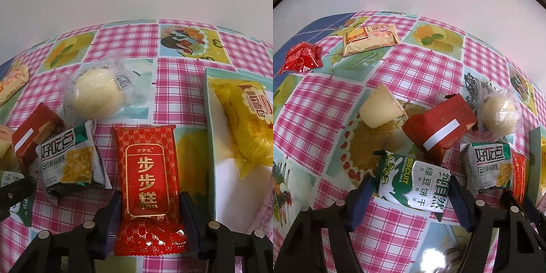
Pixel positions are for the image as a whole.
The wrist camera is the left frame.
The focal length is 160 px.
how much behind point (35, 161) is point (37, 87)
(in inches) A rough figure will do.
~3 in
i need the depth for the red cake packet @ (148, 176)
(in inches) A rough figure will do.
~5 in
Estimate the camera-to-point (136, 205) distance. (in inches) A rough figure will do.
~4 in
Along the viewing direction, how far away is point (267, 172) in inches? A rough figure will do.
~4 in
